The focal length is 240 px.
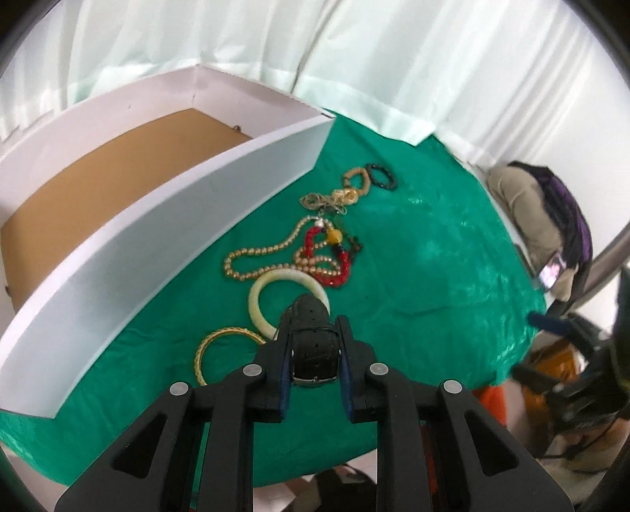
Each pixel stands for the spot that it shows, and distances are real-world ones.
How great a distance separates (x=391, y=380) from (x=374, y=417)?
0.045 ft

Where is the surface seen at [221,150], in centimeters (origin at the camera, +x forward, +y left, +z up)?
(33.1, 14.1, 16.9)

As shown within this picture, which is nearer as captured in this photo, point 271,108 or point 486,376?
point 486,376

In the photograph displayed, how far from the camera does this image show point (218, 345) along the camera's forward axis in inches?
7.27

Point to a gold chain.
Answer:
(335, 199)

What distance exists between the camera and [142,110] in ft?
0.938

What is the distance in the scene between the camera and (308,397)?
0.603 ft

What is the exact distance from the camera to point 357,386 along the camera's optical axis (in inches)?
2.79

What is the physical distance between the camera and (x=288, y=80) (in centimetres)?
45.4

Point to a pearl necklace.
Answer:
[256,252]

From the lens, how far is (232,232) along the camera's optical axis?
255mm

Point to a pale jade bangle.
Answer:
[260,292]

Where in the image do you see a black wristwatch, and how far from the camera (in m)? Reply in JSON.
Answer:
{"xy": [313, 347], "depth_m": 0.089}

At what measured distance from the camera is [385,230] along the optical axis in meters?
0.343

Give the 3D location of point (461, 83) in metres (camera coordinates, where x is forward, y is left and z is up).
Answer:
(0.481, -0.447, 0.530)

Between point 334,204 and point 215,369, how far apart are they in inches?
9.97

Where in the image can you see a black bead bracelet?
(381,177)

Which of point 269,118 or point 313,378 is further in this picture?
point 269,118

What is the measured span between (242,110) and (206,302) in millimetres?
328

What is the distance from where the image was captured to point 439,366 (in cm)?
24.2

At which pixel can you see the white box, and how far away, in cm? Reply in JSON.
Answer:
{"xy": [165, 221], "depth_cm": 14.8}

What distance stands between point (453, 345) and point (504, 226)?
0.564m

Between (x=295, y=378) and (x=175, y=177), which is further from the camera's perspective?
(x=175, y=177)
